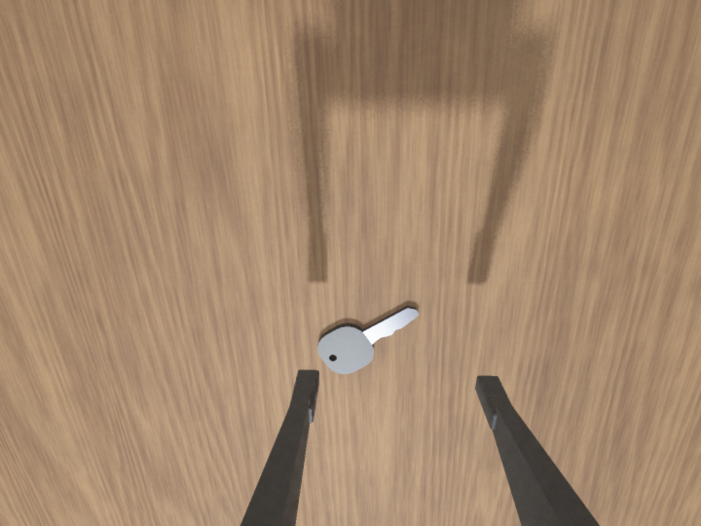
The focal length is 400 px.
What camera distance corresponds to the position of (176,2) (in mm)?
145

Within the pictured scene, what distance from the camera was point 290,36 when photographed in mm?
148

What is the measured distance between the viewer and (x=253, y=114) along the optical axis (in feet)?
0.521

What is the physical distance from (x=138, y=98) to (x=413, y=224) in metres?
0.122

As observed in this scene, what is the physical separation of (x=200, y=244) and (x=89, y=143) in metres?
0.059

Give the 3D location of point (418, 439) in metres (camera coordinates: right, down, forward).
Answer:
(0.038, 0.098, 0.222)

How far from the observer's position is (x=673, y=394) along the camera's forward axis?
20.7 cm

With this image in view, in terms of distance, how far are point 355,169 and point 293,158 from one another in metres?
0.026

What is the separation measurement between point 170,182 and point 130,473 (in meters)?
0.180

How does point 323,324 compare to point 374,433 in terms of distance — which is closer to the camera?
point 323,324

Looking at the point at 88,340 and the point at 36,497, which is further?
the point at 36,497

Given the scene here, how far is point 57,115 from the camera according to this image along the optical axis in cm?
16.0

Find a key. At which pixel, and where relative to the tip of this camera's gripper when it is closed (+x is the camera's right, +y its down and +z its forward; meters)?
[359, 341], offset (-0.014, -0.009, 0.032)

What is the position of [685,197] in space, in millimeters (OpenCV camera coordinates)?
(141, -28, 169)

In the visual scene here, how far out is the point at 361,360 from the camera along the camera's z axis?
19.9cm

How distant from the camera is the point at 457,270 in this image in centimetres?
18.3

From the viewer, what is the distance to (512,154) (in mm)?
163
